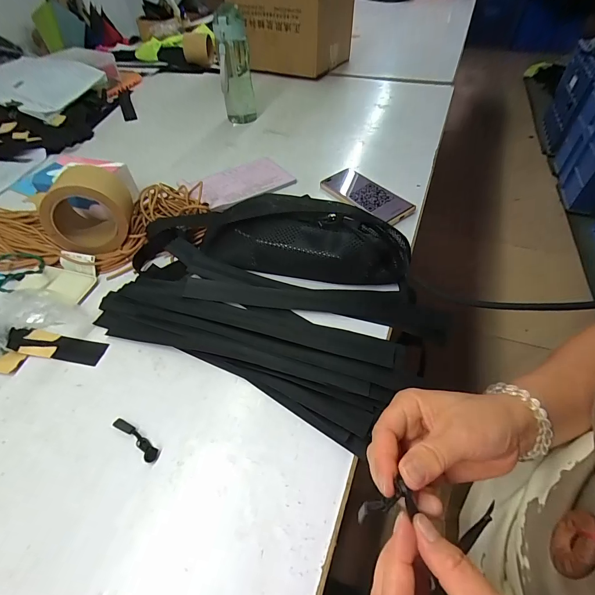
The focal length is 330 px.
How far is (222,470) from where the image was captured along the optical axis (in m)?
0.311

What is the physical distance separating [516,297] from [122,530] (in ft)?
7.173

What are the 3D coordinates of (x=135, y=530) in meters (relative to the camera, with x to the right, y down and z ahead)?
(-0.137, 0.197, 0.282)

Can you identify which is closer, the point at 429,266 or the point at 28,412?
the point at 28,412

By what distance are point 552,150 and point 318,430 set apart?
2.515m

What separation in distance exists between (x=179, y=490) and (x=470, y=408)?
0.260m

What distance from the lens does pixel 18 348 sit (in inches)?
15.42

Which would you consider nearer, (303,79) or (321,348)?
(321,348)

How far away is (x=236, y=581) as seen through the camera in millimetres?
260

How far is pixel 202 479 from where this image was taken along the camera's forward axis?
0.308 metres

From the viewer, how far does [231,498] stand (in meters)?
0.297

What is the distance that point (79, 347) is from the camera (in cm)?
40.1

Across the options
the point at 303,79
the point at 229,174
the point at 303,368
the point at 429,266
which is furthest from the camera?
the point at 429,266

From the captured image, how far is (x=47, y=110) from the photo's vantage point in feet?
2.446

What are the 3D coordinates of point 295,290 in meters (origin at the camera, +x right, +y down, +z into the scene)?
(-0.003, -0.009, 0.449)

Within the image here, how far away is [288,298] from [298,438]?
0.176 m

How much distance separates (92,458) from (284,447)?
0.182 meters

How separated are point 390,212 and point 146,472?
0.481 metres

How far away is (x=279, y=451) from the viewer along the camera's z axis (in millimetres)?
323

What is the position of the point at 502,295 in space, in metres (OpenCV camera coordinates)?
(1.186, -0.012, 1.922)

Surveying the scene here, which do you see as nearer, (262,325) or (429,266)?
(262,325)

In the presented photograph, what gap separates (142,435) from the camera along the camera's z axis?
33.3 cm

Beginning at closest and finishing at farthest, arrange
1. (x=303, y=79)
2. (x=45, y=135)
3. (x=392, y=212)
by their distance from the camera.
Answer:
(x=392, y=212) < (x=45, y=135) < (x=303, y=79)
